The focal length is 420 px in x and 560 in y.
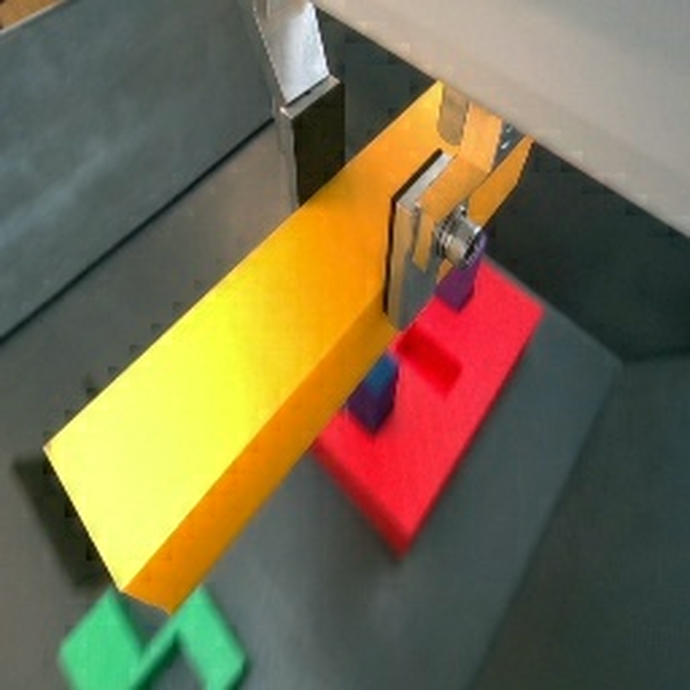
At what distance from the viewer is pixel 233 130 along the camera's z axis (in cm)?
61.7

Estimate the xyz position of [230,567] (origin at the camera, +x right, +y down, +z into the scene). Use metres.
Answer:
(-0.097, 0.152, 0.380)

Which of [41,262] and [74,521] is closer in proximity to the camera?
[74,521]

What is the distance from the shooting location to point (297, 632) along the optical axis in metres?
0.358

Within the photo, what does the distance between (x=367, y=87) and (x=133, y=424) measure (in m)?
0.532

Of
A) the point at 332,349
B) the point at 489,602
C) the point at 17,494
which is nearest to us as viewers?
the point at 332,349

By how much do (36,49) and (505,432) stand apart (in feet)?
2.029

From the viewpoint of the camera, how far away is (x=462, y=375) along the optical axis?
0.399 metres

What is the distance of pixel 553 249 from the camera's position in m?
0.464

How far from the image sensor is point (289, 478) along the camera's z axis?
41.4 cm

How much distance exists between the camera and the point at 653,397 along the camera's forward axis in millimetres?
404

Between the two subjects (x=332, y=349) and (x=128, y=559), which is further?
(x=332, y=349)

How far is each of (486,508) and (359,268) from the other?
12.59 inches

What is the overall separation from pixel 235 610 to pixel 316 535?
0.085m

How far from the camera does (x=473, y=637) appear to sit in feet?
1.164

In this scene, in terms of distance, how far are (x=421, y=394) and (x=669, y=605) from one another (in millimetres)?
208

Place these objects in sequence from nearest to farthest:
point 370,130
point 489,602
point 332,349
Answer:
point 332,349 < point 489,602 < point 370,130

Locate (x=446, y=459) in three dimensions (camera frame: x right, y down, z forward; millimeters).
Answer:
(94, 75, 363)

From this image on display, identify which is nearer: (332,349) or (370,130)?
(332,349)

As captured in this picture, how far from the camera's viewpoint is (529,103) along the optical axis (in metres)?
0.064

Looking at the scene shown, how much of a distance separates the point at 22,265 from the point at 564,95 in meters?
0.590

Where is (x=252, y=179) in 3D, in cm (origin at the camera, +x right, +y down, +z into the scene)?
(-12.1, -17.6, 59.6)

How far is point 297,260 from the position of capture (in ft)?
0.472
